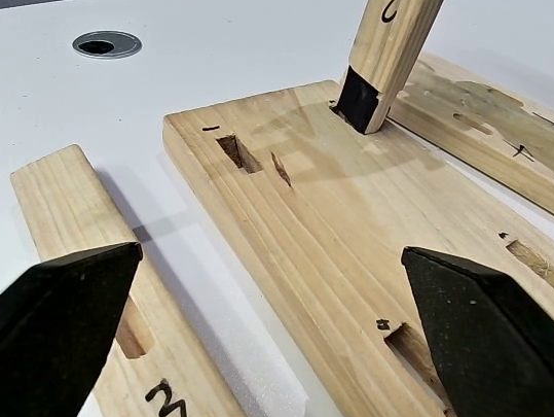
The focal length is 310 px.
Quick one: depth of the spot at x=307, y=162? About 0.187 m from the camera.
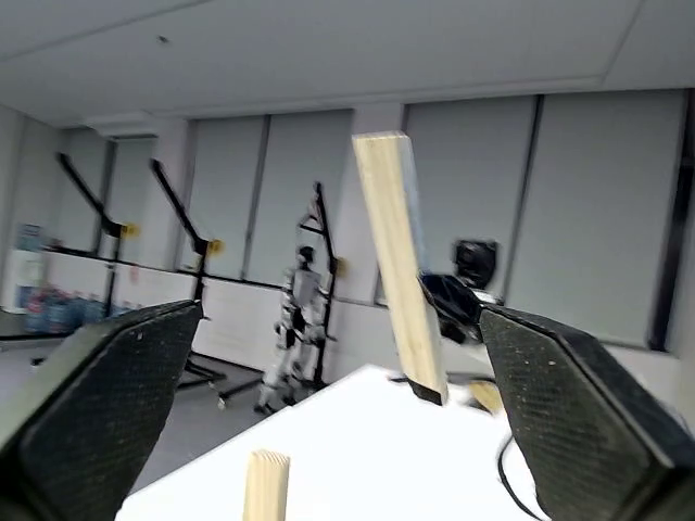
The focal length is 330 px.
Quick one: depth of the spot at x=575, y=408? About 0.059 m from the camera.
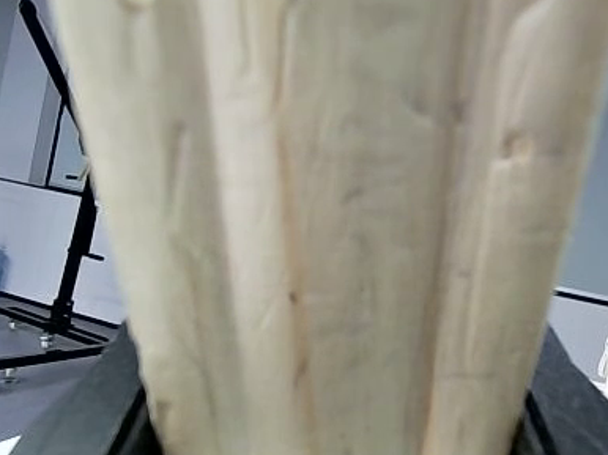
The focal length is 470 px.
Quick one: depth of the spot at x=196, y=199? About 0.050 m from the camera.
